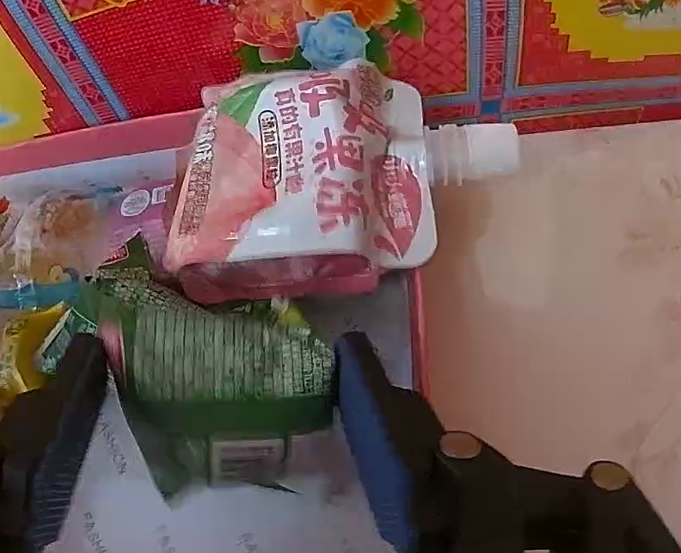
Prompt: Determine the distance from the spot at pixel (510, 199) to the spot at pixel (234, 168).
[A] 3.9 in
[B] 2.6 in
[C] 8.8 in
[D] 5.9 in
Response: A

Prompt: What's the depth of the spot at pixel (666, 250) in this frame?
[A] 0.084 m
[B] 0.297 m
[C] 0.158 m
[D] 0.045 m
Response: C

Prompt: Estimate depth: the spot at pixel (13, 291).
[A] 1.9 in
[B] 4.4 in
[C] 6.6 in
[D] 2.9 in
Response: C

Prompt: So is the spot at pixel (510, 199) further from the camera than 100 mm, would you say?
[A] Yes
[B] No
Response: A

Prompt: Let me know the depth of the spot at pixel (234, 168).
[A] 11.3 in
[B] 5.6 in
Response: B

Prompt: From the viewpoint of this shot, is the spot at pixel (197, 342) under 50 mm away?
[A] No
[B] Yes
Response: A

